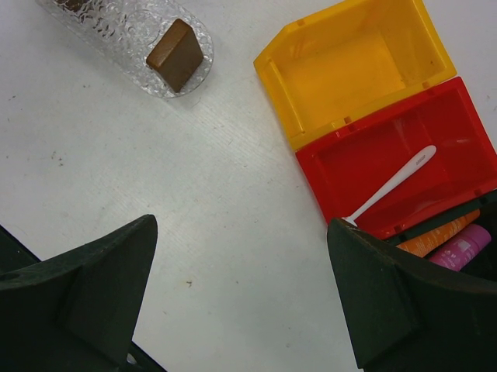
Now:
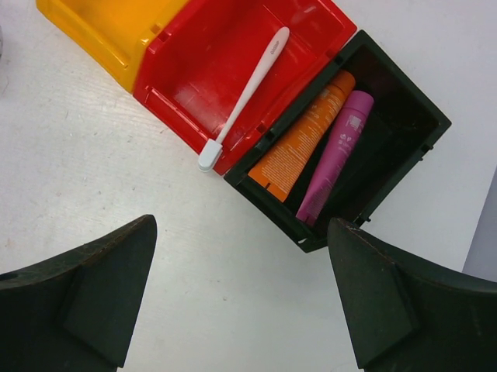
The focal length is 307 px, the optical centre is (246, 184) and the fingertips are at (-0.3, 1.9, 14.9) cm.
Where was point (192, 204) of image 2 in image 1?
[295, 255]
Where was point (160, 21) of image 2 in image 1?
[352, 115]
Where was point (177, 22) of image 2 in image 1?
[367, 123]
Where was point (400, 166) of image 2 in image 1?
out of view
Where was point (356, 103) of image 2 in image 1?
[475, 235]
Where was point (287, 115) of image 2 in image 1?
[423, 227]
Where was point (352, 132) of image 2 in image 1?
[457, 252]
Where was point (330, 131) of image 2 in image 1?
[441, 245]
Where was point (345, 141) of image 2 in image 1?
[448, 256]
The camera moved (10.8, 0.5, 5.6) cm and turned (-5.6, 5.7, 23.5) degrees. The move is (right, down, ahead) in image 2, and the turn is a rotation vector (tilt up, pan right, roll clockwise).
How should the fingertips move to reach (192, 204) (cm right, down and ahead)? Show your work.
In image 1: (295, 255)
Lens distortion: small
Without the rotation = (295, 255) rotated by (5.6, -5.7, -23.5) degrees = (282, 206)
Parallax in x = 282 - 192 = 90 px
Pixels from centre = 282 - 246 = 36 px
Depth = (focal length * move right - pixels from centre * move ahead) / parallax = (307 * 10.8 - 36 * 5.6) / 90 = (3315.6 - 201.6) / 90 = 3114 / 90 = 34.6 cm
Right of the camera = (x - centre x) * depth / focal length = (192 - 246) * 34.6 / 307 = -6.1 cm
Down from the camera = (y - centre y) * depth / focal length = (204 - 184) * 34.6 / 307 = 2.3 cm
From the fingertips = (right, down, depth) - fingertips = (-6.1, 2.3, 34.6) - (-0.3, 1.9, 14.9) = (-5.8, 0.4, 19.7) cm
Would the fingertips close on that exact spot? no
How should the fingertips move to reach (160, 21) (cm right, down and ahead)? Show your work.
In image 1: (352, 115)
Lens distortion: small
Without the rotation = (352, 115) rotated by (5.6, -5.7, -23.5) degrees = (280, 54)
Parallax in x = 280 - 160 = 120 px
Pixels from centre = 280 - 246 = 34 px
Depth = (focal length * move right - pixels from centre * move ahead) / parallax = (307 * 10.8 - 34 * 5.6) / 120 = (3315.6 - 190.4) / 120 = 3125.2 / 120 = 26.0 cm
Right of the camera ~ -7.4 cm
Down from the camera ~ -14.0 cm
From the fingertips = (right, down, depth) - fingertips = (-7.4, -14.0, 26.0) - (-0.3, 1.9, 14.9) = (-7.1, -15.9, 11.1) cm
Would the fingertips close on that exact spot? no
